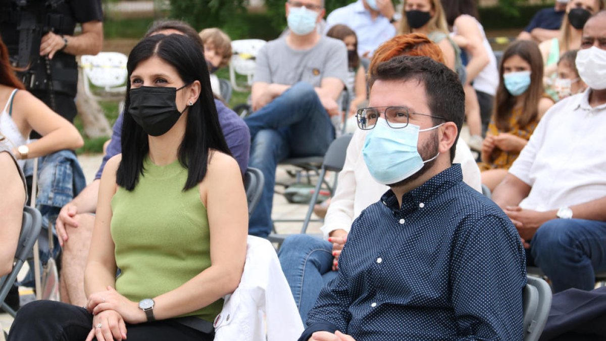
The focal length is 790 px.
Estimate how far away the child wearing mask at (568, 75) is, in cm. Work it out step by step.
Edge pixels: (564, 53), (574, 94)
True size ~ 28.4 cm
Size in pixels = sqrt((574 - 564)**2 + (94 - 53)**2) = 42 px
Distance from the camera = focal length * true size / size in pixels = 790 * 28.4 / 42 = 534.2 cm
